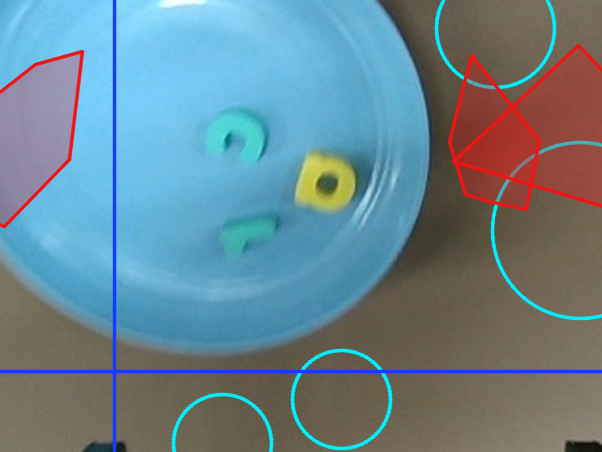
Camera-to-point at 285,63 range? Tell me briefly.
That's 31.1 centimeters.

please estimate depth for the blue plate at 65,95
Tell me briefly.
32.4 centimeters from the camera.

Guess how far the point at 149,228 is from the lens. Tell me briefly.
Its depth is about 34.9 centimeters.

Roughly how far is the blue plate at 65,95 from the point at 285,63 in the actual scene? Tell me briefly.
Looks like 9.5 centimeters.

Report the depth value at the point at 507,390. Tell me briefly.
Somewhere near 38.3 centimeters.

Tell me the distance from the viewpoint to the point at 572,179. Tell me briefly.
33.0 centimeters from the camera.

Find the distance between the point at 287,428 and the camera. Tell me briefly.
That's 40.4 centimeters.

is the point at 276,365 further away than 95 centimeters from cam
No.

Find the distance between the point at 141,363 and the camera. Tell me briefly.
It's about 39.1 centimeters away.

